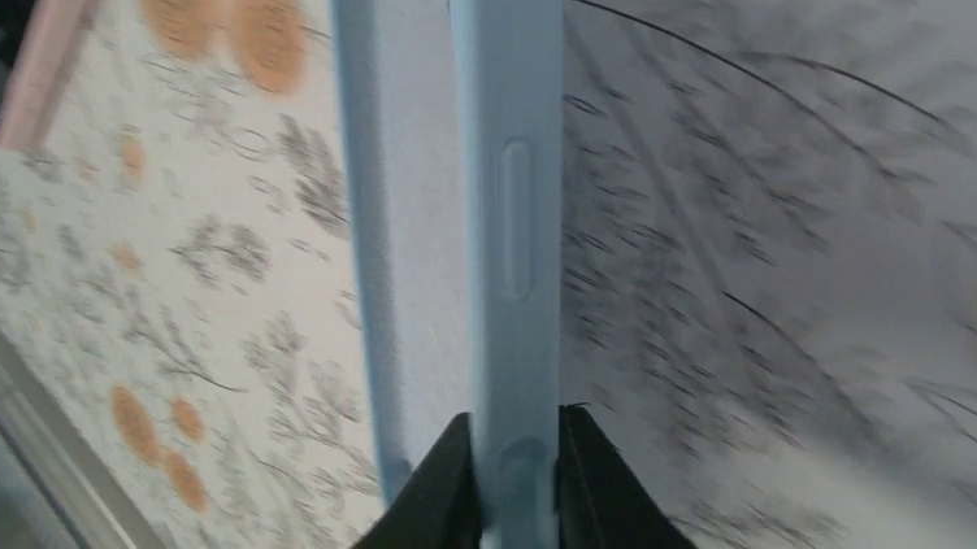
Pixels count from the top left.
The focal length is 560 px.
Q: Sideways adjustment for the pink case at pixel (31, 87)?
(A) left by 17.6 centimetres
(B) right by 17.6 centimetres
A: A
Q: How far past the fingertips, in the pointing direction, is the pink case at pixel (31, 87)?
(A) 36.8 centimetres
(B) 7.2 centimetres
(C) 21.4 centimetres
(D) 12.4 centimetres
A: D
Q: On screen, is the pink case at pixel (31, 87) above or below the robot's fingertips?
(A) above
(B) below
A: A
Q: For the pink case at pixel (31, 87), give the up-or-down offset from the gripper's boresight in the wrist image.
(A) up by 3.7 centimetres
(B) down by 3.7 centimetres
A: A
